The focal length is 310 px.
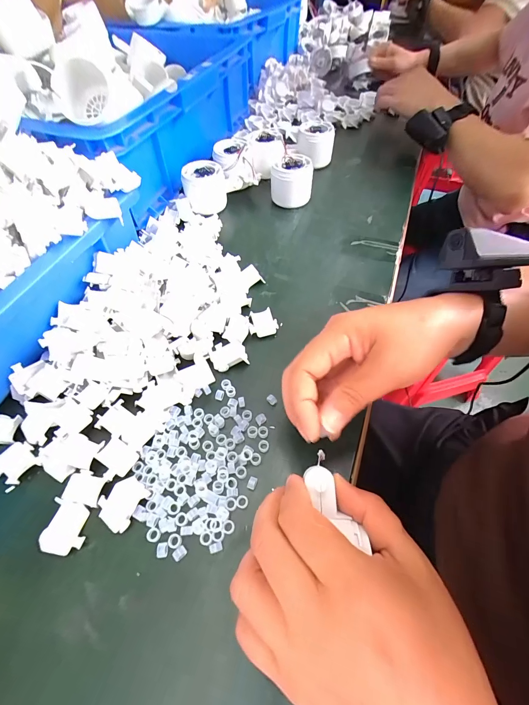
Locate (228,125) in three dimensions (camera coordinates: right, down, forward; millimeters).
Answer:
(-64, -402, 546)

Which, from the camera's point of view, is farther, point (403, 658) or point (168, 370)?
point (168, 370)

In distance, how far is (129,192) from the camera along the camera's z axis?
325 millimetres

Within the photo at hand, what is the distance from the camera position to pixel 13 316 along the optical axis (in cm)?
26.6

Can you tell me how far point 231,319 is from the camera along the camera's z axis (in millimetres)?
320

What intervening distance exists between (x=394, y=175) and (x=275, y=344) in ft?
1.379

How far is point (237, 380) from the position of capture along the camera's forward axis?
292mm

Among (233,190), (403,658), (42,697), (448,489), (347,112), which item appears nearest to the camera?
(403,658)

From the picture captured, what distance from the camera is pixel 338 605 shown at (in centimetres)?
13.4

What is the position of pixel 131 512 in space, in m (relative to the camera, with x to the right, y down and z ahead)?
(-0.097, 0.116, 0.225)

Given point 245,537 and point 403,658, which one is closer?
point 403,658

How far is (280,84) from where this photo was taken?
2.135 ft

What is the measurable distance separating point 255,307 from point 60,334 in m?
0.187

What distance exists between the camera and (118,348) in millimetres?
277

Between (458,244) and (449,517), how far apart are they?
0.256 meters

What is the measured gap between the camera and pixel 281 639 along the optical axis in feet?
0.466

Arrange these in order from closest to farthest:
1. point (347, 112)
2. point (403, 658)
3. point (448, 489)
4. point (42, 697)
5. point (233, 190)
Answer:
1. point (403, 658)
2. point (42, 697)
3. point (448, 489)
4. point (233, 190)
5. point (347, 112)

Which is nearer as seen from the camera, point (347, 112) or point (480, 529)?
point (480, 529)

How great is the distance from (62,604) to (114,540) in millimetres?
46

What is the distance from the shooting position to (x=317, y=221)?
1.408 ft

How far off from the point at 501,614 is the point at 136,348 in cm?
37.3

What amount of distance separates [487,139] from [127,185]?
19.14 inches

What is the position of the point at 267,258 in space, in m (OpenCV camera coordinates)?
(0.004, -0.119, 0.389)
